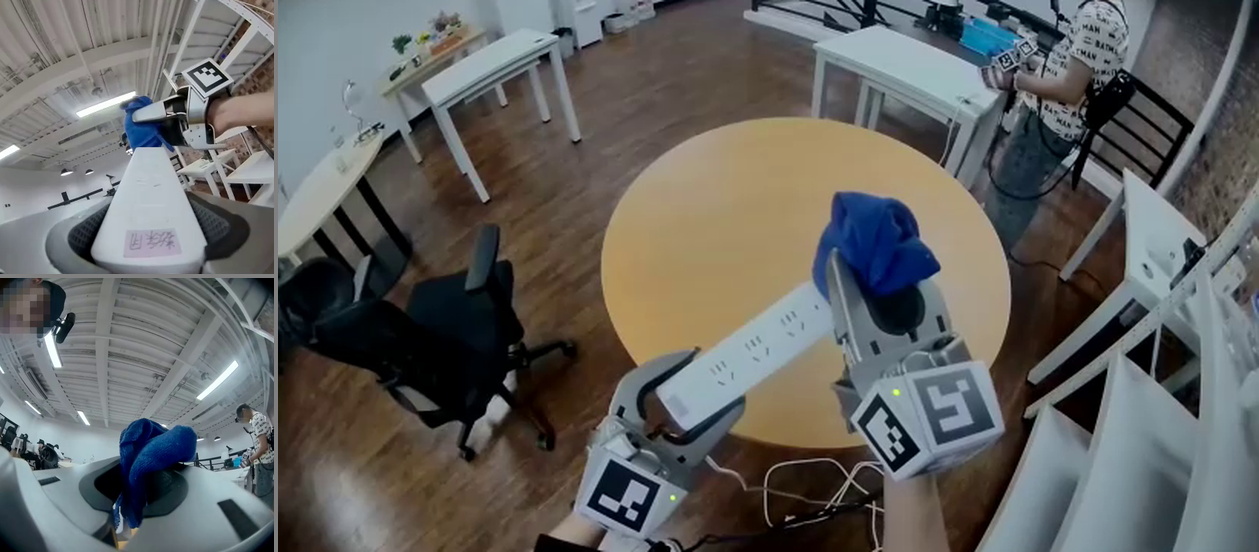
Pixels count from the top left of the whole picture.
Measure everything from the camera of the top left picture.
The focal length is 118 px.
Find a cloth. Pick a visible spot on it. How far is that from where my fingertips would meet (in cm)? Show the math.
Where the fingertips would meet: at (151, 193), depth ≈ 11.0 cm
Cloth: at (140, 125), depth ≈ 22.6 cm
Forward = object depth - fingertip depth = 22.6 - 11.0 = 11.6 cm
Right of the fingertips ≈ -1.4 cm
Down from the fingertips ≈ -7.9 cm
Total distance = √(forward² + right² + down²) = √(11.6² + (-1.4)² + (-7.9)²) = 14.1 cm
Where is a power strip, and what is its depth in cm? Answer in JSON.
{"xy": [149, 195], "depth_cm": 8.5}
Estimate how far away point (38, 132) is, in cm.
249.1
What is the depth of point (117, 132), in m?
4.182
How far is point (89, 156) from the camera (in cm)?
444.9
